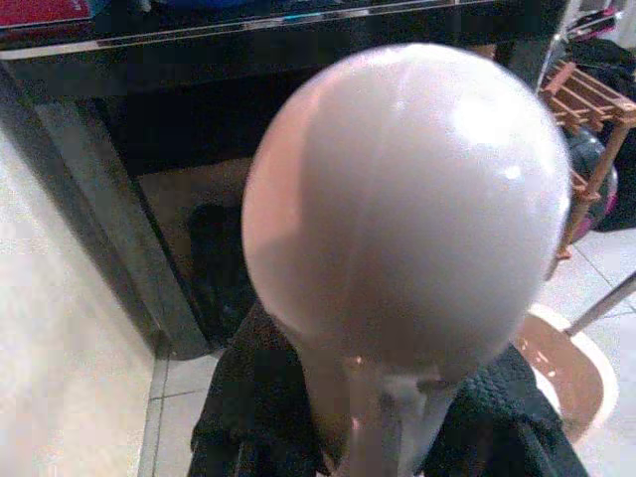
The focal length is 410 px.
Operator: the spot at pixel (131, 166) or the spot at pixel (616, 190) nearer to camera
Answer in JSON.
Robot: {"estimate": "spot at pixel (131, 166)"}
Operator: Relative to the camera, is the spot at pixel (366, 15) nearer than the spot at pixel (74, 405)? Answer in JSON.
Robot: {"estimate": true}
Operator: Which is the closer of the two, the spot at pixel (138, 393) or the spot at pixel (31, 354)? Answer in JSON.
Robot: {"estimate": "spot at pixel (31, 354)"}
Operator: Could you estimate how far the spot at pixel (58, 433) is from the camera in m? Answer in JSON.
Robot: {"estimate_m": 0.563}
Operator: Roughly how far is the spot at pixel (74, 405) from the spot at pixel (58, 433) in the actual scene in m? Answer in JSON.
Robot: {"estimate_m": 0.048}
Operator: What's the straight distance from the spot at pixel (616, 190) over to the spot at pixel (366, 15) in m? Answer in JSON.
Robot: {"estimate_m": 0.918}
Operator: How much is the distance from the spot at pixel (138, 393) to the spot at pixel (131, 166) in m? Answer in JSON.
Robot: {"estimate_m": 0.477}
